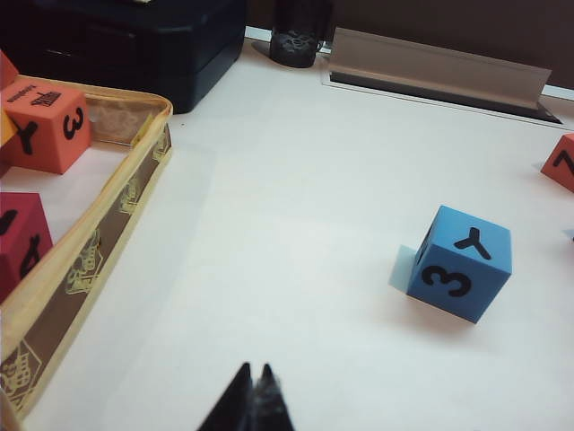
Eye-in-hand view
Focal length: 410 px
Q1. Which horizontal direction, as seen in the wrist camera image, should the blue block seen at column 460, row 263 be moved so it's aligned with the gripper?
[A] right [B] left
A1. [B]

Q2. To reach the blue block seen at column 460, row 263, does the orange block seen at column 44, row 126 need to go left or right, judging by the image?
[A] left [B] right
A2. [B]

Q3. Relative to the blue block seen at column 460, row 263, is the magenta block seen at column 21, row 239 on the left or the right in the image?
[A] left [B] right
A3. [A]

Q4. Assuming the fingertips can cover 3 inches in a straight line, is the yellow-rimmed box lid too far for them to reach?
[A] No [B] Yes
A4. [B]

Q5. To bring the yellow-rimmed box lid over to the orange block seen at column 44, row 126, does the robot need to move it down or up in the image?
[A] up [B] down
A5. [A]

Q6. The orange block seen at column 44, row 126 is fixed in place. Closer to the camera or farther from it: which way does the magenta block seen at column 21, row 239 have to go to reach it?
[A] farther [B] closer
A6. [A]

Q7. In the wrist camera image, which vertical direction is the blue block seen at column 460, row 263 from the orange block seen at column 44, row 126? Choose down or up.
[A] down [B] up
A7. [A]

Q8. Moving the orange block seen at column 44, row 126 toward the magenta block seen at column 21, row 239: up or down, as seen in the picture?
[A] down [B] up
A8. [A]

